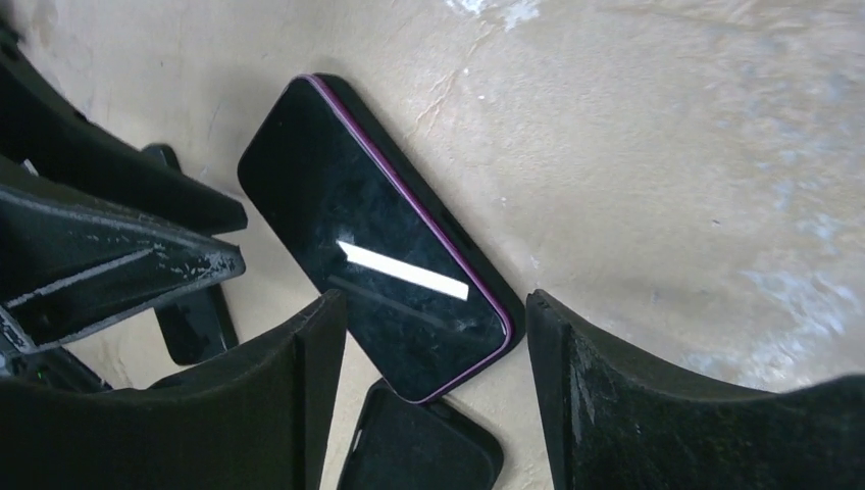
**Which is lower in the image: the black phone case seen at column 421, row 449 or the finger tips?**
The black phone case seen at column 421, row 449.

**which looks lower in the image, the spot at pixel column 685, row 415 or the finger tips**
The spot at pixel column 685, row 415.

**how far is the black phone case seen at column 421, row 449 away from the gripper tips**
11.8 centimeters.

